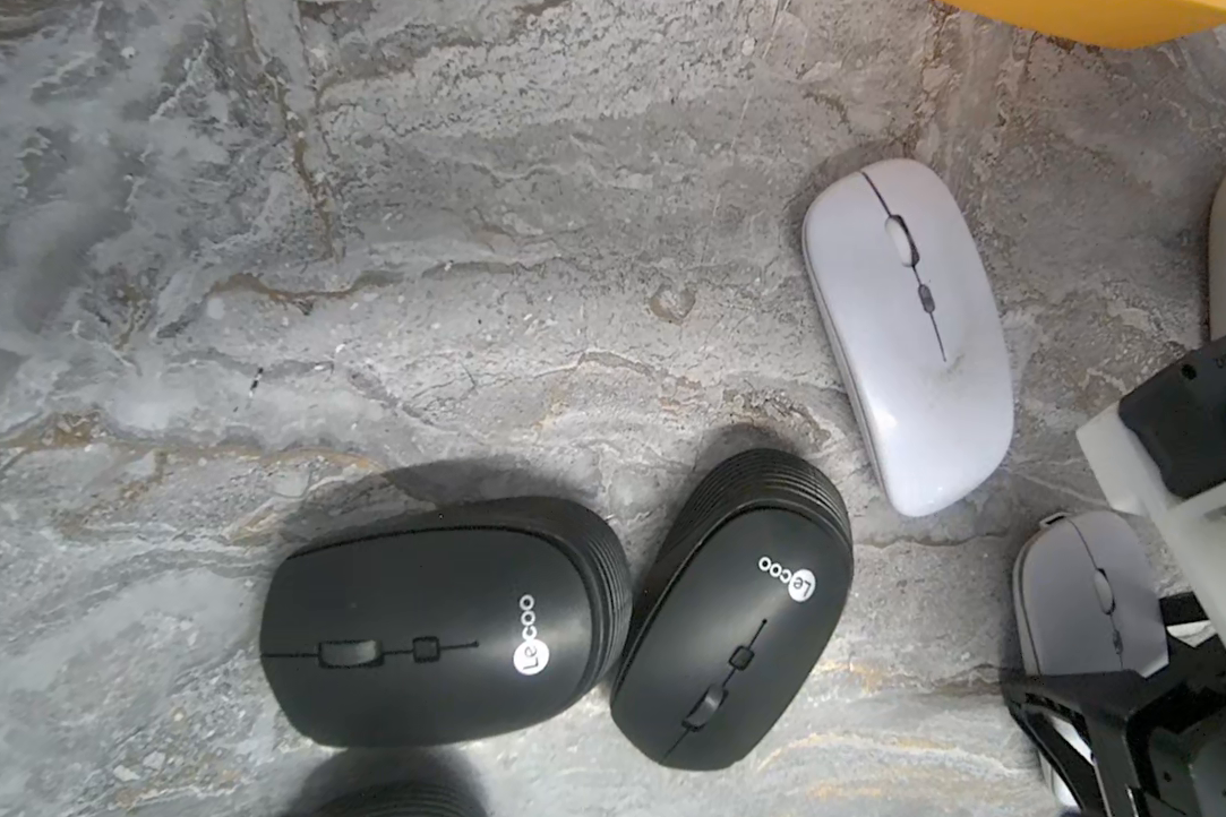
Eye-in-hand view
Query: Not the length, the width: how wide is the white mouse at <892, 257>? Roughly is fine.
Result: I'd put it at 0.06 m.
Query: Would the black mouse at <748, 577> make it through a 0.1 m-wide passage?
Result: Yep.
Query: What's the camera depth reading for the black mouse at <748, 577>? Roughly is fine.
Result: The black mouse at <748, 577> sits about 0.22 m away.
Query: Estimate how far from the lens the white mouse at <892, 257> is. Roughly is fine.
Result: It's roughly 0.23 m from the lens.
